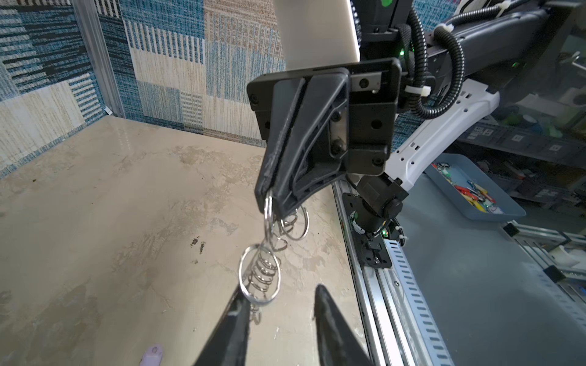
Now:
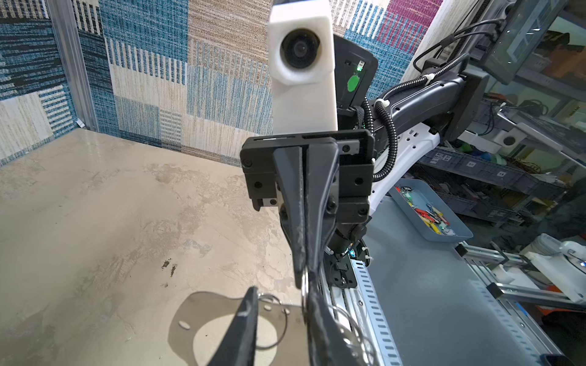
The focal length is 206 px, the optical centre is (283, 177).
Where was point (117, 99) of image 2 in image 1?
[139, 84]
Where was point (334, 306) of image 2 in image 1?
[368, 287]
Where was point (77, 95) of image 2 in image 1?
[103, 82]
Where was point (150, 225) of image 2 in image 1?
[178, 204]
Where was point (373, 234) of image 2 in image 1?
[408, 214]
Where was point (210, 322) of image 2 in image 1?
hidden
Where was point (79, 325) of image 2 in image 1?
[118, 297]
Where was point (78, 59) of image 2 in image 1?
[101, 46]
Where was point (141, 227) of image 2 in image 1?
[170, 207]
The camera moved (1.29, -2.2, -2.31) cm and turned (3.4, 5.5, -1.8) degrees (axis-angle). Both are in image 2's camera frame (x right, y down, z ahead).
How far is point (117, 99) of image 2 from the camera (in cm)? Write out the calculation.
In image 1: (139, 84)
Lens distortion: small, but non-square pixels can throw off triangulation
Depth by eye ≈ 60.9 cm
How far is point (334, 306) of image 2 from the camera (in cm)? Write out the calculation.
In image 1: (368, 287)
Lens distortion: small, but non-square pixels can throw off triangulation
Depth by eye ≈ 40.4 cm
